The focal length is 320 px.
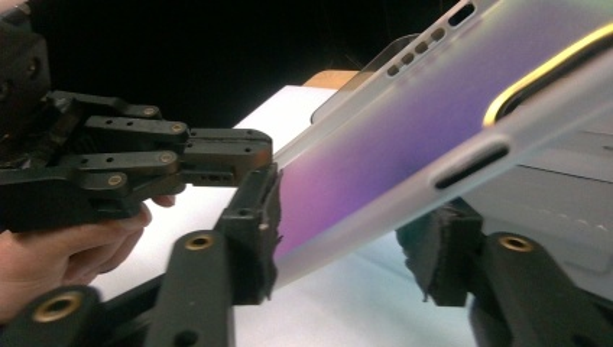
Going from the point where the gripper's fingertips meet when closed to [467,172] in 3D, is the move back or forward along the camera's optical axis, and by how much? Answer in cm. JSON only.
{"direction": "back", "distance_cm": 4.0}

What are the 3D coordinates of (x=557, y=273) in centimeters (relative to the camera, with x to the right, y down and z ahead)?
(4.8, 1.9, 5.9)

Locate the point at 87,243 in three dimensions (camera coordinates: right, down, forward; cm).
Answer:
(-10.2, 3.3, 14.6)

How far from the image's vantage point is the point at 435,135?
0.107 metres

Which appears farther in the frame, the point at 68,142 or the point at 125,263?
the point at 125,263

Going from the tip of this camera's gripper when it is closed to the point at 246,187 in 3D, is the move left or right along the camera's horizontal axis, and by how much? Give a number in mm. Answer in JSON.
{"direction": "left", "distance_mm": 25}

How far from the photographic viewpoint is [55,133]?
13.8 centimetres

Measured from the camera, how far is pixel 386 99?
12.9 centimetres

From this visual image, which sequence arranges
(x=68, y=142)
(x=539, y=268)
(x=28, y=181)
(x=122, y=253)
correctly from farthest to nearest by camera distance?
(x=122, y=253) > (x=68, y=142) > (x=28, y=181) > (x=539, y=268)

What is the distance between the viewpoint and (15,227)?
0.427 ft

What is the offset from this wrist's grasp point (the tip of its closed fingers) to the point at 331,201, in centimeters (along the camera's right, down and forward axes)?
(0.2, 0.6, 2.1)

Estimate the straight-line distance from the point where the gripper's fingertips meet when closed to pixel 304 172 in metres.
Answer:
0.039

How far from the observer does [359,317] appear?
9.04 inches

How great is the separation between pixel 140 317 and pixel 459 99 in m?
0.111

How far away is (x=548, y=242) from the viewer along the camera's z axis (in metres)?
0.223

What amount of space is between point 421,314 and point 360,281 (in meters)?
0.051

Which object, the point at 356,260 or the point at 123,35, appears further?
the point at 123,35

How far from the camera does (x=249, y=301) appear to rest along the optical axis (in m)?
0.078

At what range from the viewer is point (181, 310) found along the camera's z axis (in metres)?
0.053

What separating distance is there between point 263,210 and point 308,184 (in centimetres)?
6.9

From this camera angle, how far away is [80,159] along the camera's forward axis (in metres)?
0.135

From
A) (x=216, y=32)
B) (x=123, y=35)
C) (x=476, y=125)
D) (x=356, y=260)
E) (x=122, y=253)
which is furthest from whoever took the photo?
(x=216, y=32)

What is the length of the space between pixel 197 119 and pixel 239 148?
0.920 m

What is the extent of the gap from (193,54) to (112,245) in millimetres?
892

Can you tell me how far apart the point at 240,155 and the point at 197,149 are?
0.020 metres

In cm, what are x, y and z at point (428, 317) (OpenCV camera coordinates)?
(8.4, 9.9, 21.3)

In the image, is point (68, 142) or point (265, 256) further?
point (68, 142)
